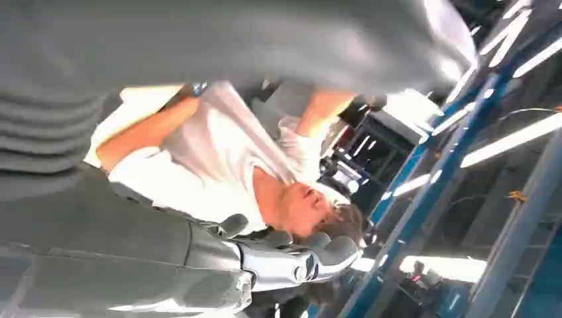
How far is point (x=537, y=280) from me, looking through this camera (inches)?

71.9 in.

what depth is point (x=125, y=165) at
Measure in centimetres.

56.8 cm.

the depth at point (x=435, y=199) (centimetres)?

404.9 cm.

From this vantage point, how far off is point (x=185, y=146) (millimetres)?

710 mm.

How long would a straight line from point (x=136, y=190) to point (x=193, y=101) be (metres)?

0.251 m.

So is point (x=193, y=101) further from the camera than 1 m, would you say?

No.

